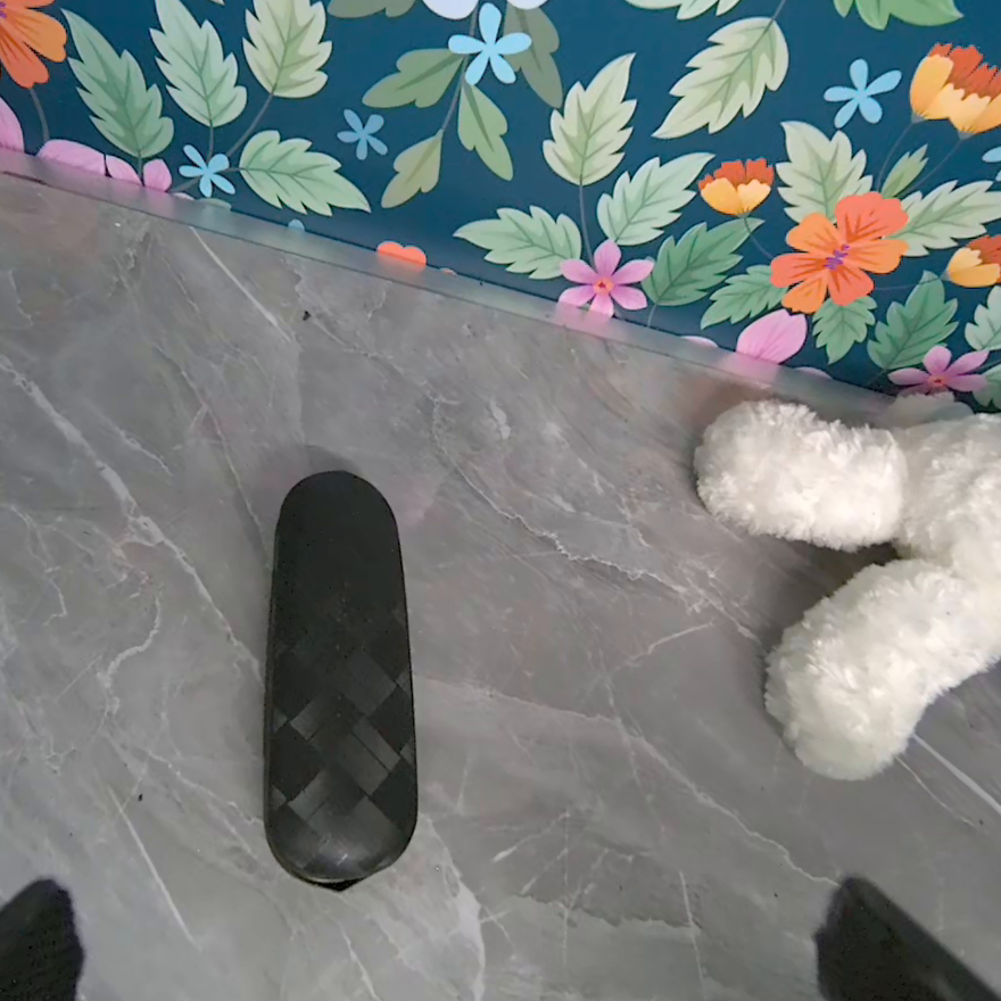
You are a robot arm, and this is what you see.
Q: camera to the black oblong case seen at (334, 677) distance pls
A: 12.2 in
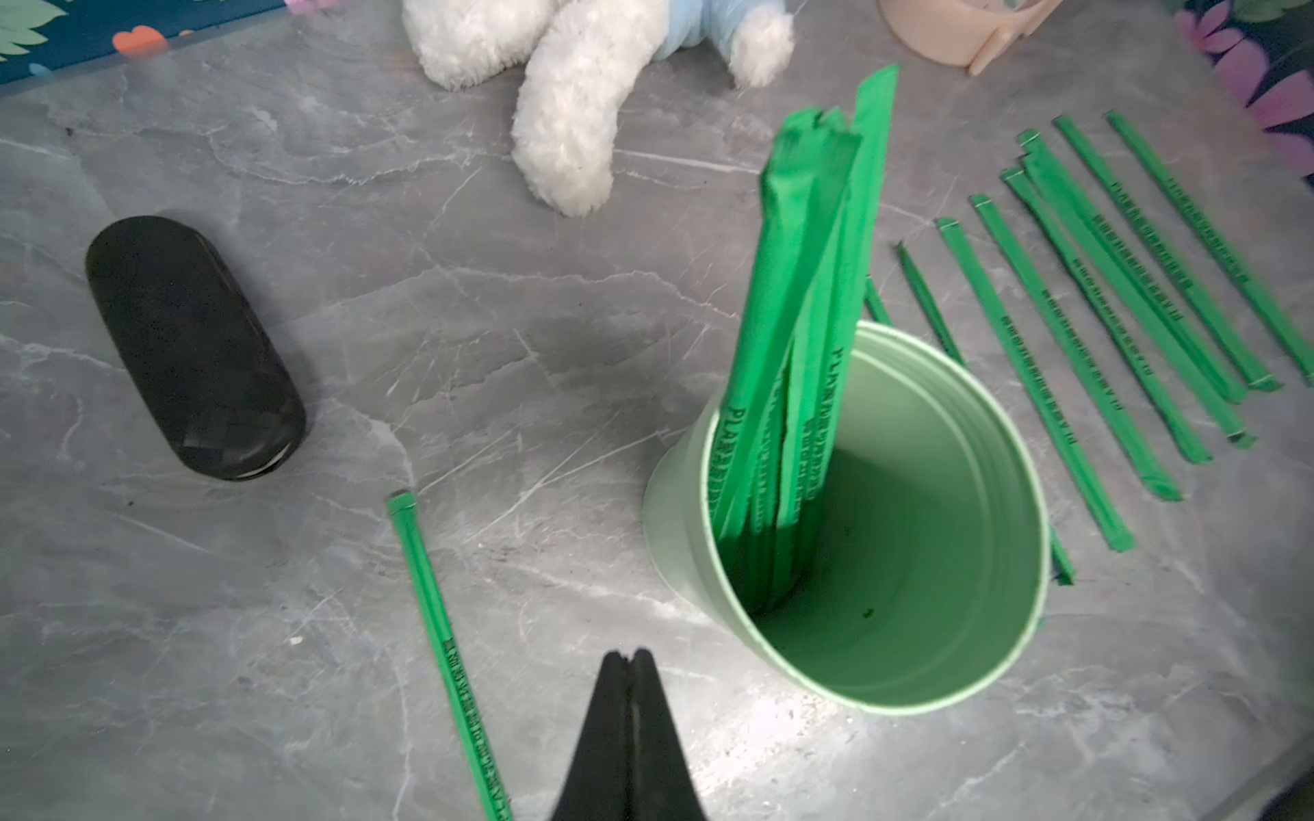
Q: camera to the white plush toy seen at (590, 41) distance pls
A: 10.5 in
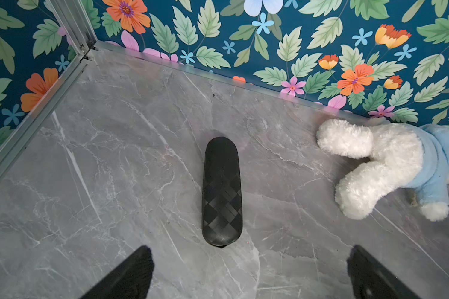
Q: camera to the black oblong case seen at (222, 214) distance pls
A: 11.6 in
